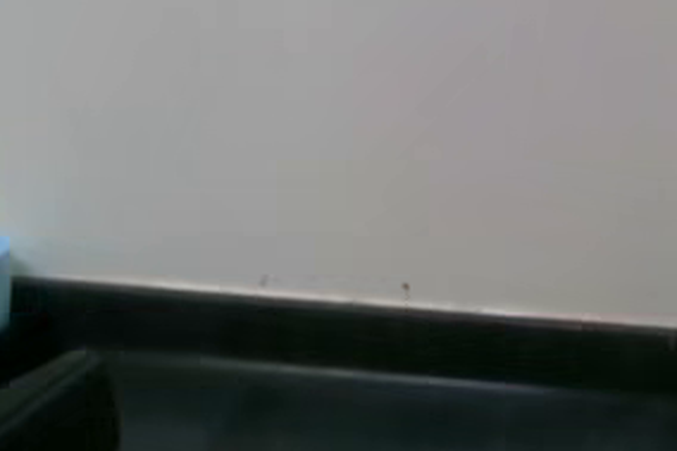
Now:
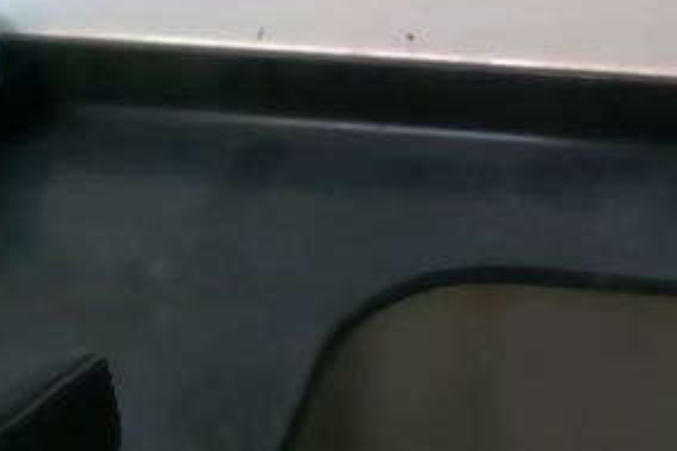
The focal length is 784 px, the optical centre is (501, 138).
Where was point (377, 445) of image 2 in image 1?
out of view
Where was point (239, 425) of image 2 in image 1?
out of view
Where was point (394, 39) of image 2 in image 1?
[391, 288]
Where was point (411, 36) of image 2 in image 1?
[406, 286]
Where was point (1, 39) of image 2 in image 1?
[16, 284]
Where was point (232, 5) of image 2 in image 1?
[240, 255]
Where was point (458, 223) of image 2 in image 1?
out of view
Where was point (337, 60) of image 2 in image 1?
[336, 309]
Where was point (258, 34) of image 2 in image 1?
[262, 282]
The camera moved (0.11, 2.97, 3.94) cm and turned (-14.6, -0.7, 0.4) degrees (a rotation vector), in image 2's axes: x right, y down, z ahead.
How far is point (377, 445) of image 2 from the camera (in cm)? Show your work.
Same point in image 1: out of view, so can't triangulate
Estimated depth ≈ 32.9 cm
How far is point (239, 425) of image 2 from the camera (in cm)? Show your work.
Same point in image 1: out of view, so can't triangulate
Estimated depth ≈ 29.0 cm
